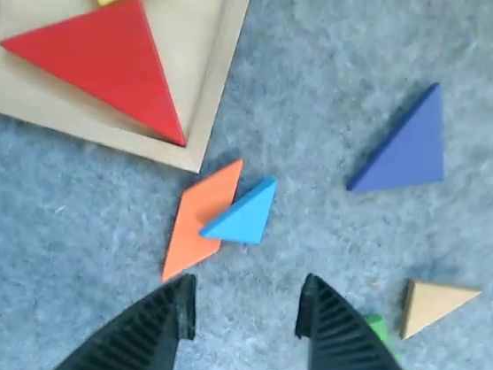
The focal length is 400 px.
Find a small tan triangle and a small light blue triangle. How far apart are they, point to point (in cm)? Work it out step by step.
Small tan triangle: pixel (434, 304), depth ≈ 21.1 cm
Small light blue triangle: pixel (239, 215), depth ≈ 19.3 cm
Difference in the image plane ≈ 11.3 cm
Depth difference = 21.1 − 19.3 = 1.8 cm
Straight-line distance = √(difference in the image plane² + depth difference²) = √(11.3² + 1.8²) = 11.4 cm
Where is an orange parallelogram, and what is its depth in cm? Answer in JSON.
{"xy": [204, 219], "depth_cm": 20.0}
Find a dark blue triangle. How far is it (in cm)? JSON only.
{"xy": [405, 146], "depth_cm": 19.6}
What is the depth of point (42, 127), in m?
0.19
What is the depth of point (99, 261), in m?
0.21
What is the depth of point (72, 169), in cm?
20.1
